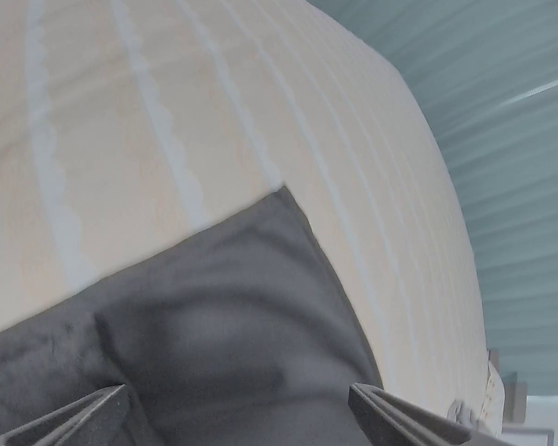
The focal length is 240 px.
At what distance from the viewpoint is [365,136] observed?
1.201 ft

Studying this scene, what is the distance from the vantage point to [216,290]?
0.439ft

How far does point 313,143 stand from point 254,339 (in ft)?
0.677

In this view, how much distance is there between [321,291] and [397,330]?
16.4 centimetres

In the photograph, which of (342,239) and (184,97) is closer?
(184,97)

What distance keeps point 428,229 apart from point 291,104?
14.67 inches

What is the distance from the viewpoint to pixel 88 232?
0.334 ft

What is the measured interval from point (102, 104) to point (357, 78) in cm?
49.7

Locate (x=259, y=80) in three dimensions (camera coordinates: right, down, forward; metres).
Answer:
(-0.016, -0.150, 0.240)

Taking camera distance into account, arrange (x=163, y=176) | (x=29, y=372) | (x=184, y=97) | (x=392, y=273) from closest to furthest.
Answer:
(x=29, y=372), (x=163, y=176), (x=184, y=97), (x=392, y=273)

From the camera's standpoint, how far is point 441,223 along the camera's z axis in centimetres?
56.6

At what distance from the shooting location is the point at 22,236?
78 millimetres

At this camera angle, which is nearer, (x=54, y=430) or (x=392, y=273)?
(x=54, y=430)

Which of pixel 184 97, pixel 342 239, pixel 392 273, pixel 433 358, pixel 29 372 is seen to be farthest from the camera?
pixel 433 358

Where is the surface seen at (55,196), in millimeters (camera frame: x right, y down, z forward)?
(-116, -21, 95)

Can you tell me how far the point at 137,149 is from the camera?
5.31 inches

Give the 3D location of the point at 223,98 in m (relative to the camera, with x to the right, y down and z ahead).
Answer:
(-0.044, -0.110, 0.198)

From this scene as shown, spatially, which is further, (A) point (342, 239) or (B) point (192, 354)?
(A) point (342, 239)

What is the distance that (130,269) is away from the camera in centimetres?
10.9

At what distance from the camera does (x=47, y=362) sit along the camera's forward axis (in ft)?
0.214

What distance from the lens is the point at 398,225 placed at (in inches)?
13.68

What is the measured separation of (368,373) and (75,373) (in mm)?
233

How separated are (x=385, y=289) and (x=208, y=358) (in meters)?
0.226
